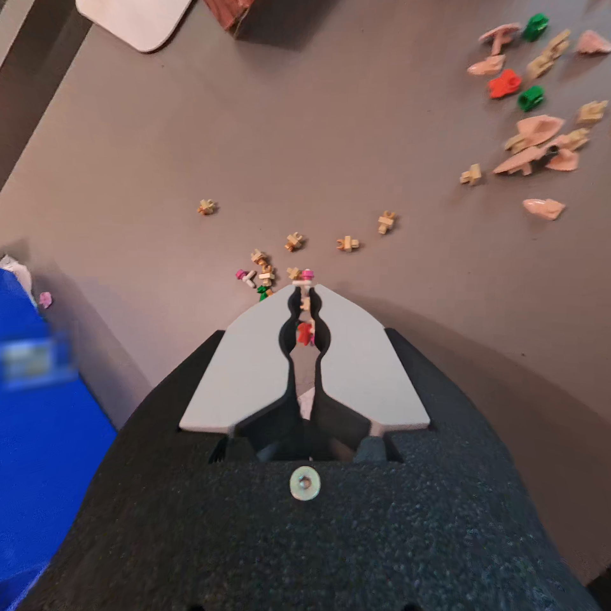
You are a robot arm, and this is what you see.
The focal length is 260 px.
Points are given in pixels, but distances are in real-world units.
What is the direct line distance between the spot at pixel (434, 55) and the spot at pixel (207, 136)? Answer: My estimate is 168 mm.
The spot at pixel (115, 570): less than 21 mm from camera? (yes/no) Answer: No
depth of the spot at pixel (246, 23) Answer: That's 207 mm.
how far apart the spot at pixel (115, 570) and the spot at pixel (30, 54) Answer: About 513 mm.
